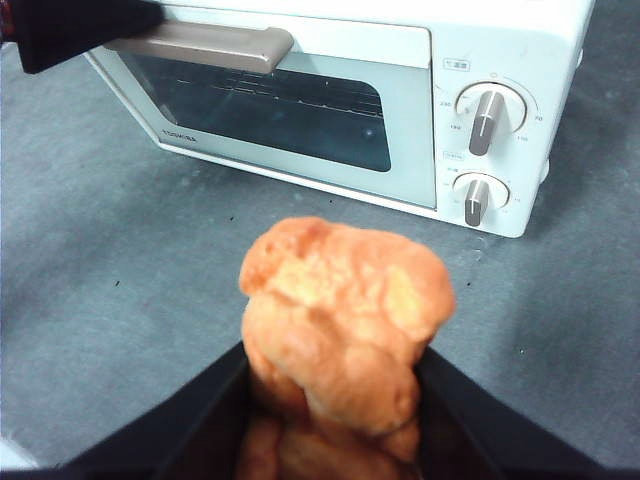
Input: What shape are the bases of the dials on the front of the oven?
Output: The bases of the dials are round.
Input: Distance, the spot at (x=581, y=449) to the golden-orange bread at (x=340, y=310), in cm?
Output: I'd say 27.0 centimeters.
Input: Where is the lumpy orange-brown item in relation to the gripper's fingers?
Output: The lumpy orange-brown item is between the gripper's fingers.
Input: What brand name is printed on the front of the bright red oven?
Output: The oven is pale, not red; it says Toshiba.
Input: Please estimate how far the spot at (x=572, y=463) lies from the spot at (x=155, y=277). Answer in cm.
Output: About 41.6 centimeters, straight-line.
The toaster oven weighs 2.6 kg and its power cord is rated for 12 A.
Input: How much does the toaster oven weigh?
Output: The toaster oven weighs 2.6 kg.
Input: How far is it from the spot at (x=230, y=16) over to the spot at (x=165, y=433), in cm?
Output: They're about 25.1 centimeters apart.
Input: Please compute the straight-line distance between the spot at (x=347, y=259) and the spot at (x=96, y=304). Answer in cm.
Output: Estimated: 39.9 centimeters.
